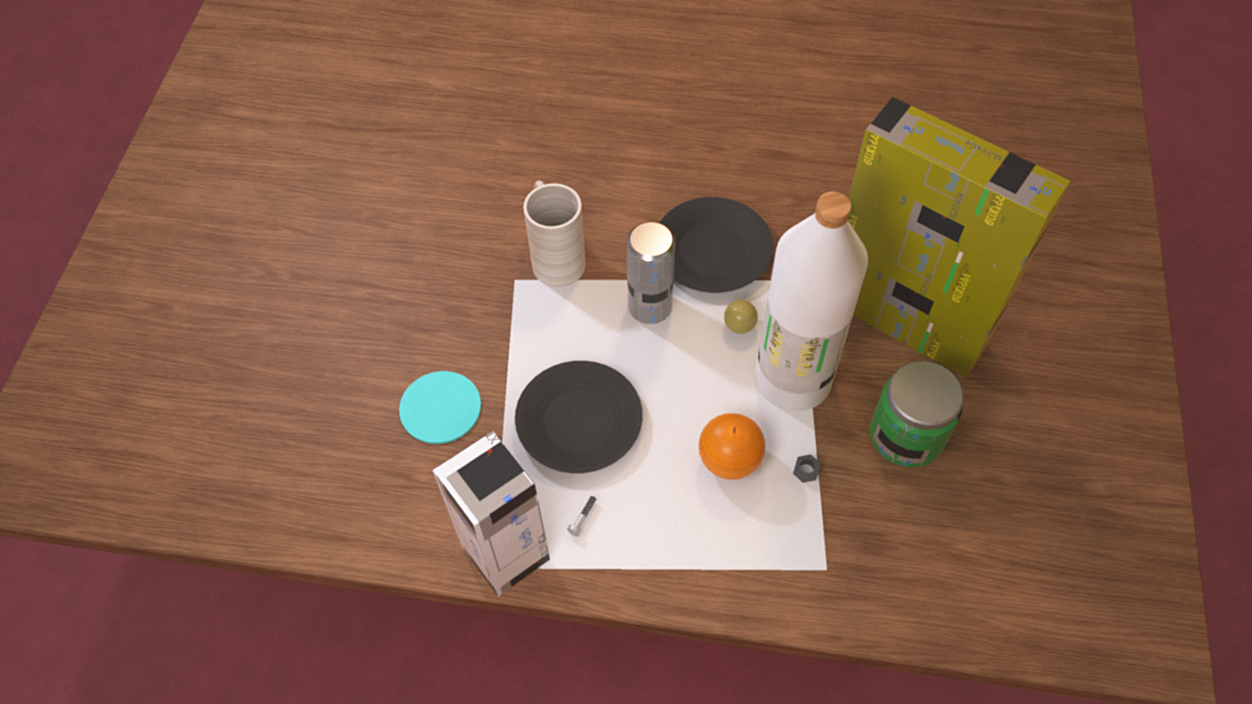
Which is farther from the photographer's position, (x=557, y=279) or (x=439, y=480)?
(x=557, y=279)

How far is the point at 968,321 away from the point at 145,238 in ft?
3.26

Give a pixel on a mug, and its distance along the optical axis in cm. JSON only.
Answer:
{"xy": [555, 243], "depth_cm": 124.6}

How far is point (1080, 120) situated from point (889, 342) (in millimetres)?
456

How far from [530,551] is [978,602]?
18.02 inches

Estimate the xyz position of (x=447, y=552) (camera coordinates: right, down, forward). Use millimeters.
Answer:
(-187, 211, 1147)

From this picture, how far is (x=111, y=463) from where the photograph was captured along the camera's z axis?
3.957 feet

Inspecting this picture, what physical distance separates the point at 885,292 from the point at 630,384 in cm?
30.4

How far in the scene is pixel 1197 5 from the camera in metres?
2.48

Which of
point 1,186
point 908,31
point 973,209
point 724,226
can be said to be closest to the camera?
point 973,209

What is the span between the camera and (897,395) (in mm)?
1123

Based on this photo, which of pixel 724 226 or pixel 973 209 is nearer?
pixel 973 209

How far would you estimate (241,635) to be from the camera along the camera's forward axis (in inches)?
68.91

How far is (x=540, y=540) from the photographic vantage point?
1.08 metres

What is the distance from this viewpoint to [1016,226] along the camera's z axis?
40.51 inches

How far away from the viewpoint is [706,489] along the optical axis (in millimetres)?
1179

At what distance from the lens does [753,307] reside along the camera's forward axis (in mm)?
1259

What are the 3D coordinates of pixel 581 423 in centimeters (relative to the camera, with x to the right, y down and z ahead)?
(-4.9, 7.9, 121.8)
